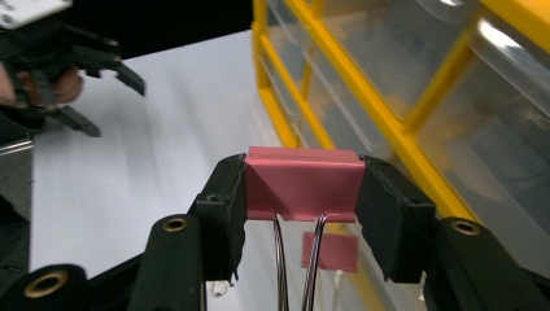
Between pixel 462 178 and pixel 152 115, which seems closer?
pixel 462 178

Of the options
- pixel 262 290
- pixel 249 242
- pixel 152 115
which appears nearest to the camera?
pixel 262 290

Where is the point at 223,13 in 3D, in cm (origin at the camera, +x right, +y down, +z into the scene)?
(-10.5, -29.2, 57.9)

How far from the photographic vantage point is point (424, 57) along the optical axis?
5.55 inches

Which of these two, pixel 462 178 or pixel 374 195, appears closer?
pixel 374 195

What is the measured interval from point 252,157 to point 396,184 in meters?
0.045

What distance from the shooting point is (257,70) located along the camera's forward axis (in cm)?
42.0

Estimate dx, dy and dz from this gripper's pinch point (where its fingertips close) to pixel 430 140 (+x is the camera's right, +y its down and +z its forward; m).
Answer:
(0.077, -0.015, 0.042)

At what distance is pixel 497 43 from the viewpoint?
99mm

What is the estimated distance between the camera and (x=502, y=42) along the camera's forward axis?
0.098 meters

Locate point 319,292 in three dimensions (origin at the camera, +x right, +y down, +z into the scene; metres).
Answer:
(0.050, 0.154, 0.315)

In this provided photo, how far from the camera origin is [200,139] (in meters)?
0.426

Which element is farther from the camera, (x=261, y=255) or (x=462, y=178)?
(x=261, y=255)

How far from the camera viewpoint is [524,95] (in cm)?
9.6

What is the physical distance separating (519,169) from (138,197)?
0.389 meters

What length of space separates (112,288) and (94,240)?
34.8 centimetres

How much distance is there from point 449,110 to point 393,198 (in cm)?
8.9

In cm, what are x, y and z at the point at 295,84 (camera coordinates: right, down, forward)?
(2.3, -7.9, 31.5)

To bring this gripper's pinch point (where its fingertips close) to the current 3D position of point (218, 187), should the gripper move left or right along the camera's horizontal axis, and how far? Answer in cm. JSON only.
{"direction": "left", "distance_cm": 2.4}

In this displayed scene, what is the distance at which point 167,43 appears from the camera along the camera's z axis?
57.2 cm

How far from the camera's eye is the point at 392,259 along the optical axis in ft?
0.245

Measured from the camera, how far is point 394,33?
0.510ft

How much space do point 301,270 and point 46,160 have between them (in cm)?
38.9

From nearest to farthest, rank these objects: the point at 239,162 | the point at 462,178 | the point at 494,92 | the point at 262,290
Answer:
the point at 239,162 → the point at 494,92 → the point at 462,178 → the point at 262,290

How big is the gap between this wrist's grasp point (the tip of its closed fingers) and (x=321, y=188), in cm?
1.8

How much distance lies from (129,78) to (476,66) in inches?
13.23

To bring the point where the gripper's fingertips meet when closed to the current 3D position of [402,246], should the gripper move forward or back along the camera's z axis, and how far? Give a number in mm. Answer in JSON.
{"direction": "back", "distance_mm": 40}
